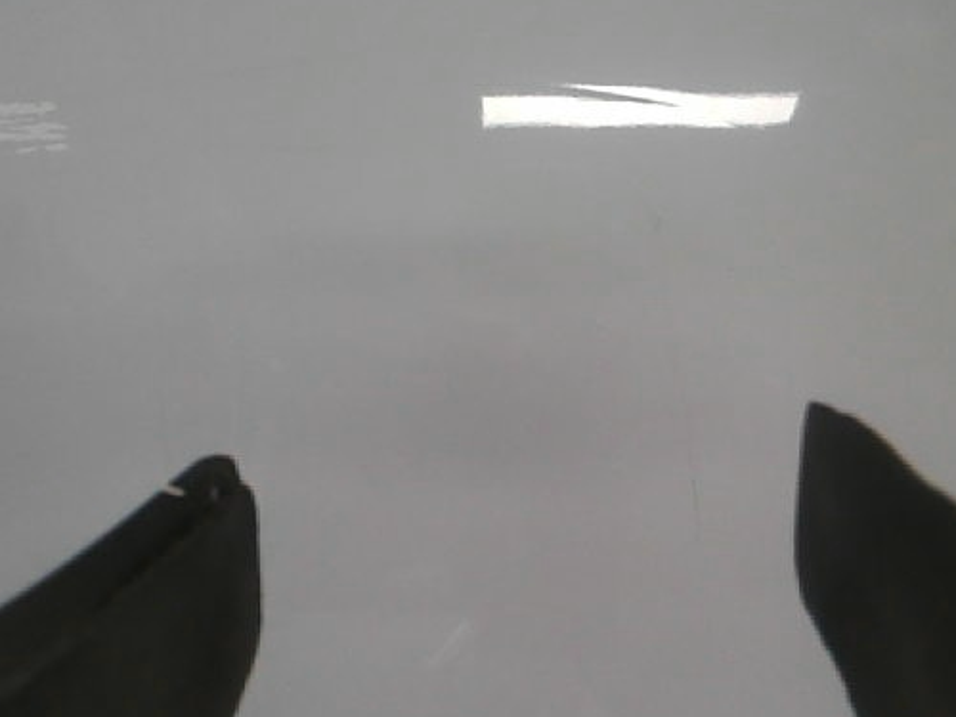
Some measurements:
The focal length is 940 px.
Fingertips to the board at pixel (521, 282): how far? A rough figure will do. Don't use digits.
Twenty-eight centimetres.
